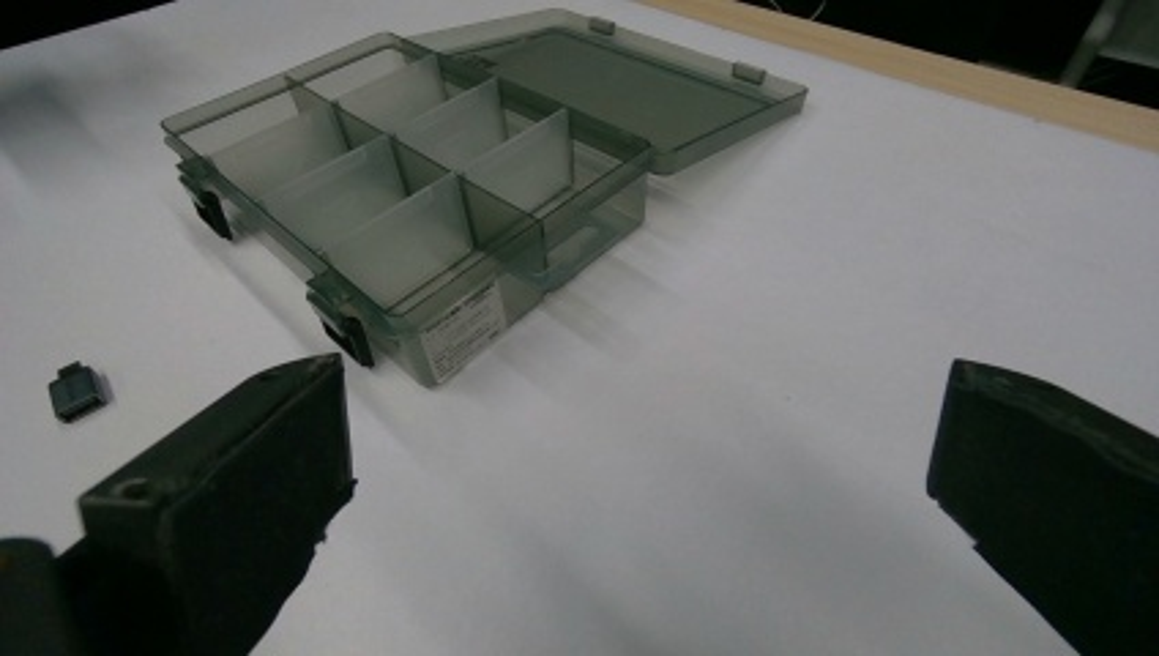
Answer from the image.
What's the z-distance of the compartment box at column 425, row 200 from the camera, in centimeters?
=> 23.3 cm or so.
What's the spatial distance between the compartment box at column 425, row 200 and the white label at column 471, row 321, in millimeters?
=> ~56 mm
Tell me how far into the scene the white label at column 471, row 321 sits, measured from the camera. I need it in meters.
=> It's about 0.213 m away.
